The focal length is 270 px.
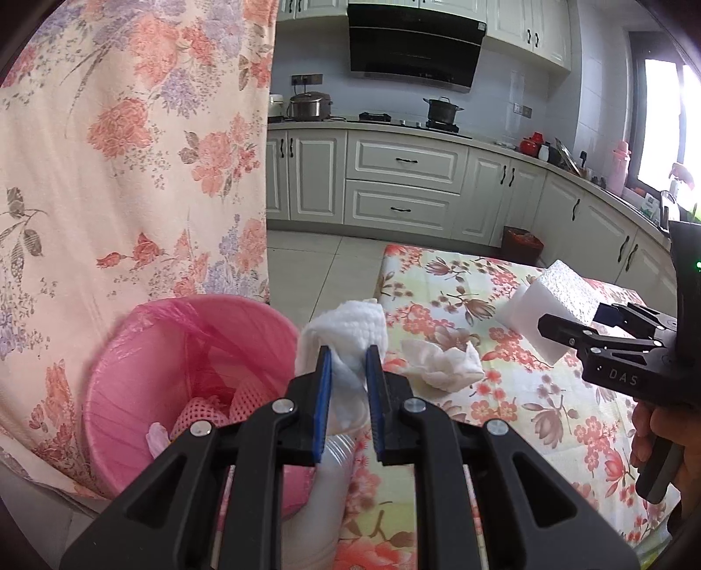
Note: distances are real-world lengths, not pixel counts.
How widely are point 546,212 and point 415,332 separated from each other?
64.54 inches

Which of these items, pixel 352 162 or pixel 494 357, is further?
pixel 352 162

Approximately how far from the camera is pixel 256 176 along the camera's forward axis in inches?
20.38

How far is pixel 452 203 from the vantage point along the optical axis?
1577 millimetres

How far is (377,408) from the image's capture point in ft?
0.252

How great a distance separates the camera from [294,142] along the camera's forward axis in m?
1.498

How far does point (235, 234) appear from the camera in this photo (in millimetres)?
493

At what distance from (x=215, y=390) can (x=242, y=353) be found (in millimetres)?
99

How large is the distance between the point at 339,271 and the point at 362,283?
0.538 feet

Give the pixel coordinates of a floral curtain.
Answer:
[131, 153]

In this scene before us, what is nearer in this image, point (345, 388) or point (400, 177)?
point (345, 388)

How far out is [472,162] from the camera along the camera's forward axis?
139.7 centimetres

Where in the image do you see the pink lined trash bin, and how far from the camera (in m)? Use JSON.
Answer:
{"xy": [145, 350], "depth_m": 0.242}

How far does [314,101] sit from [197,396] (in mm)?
1749

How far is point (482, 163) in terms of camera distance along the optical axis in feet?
4.543

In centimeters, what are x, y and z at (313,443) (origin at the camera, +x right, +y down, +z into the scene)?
(-0.9, 4.1, 6.3)

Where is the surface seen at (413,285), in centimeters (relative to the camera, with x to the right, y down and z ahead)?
(10.5, -0.6, 43.2)

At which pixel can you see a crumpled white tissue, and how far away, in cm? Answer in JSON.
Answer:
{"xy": [345, 329], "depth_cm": 12.0}

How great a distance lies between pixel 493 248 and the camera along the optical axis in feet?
5.627

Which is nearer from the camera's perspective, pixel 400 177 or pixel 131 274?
pixel 131 274
